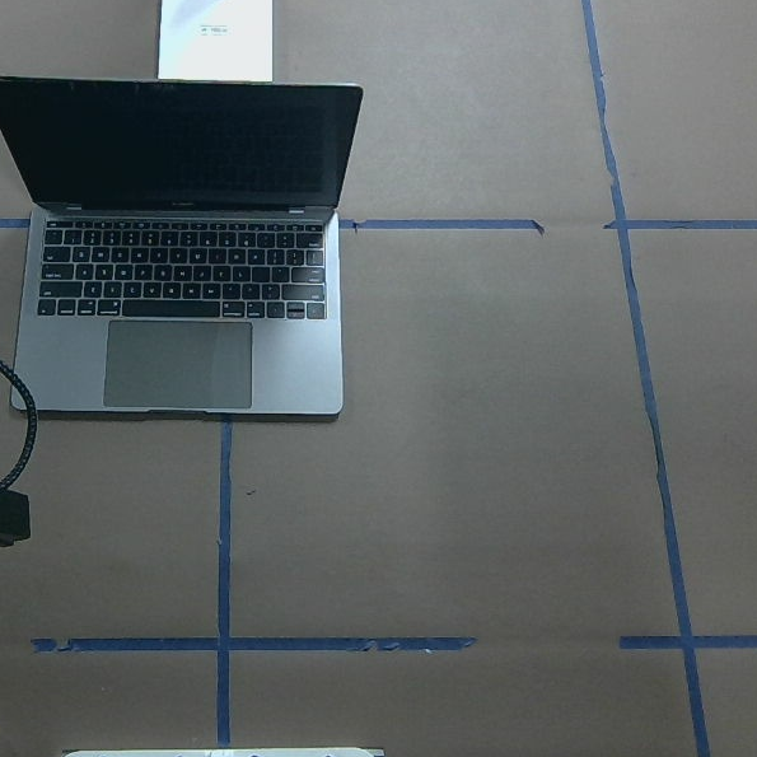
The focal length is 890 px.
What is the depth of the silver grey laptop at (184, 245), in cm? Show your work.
Endpoints: (27, 245), (341, 245)
Physical size ≈ 31.3 cm
Size in the image = 341 - 27 = 314 px
Depth = focal length · physical size / size in the image = 890 · 31.3 / 314 = 88.7 cm
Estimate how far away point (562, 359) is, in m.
0.852
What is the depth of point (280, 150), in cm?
92.3
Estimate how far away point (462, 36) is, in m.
0.981
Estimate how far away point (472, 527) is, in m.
0.793
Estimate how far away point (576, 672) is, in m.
0.754
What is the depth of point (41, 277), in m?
0.863
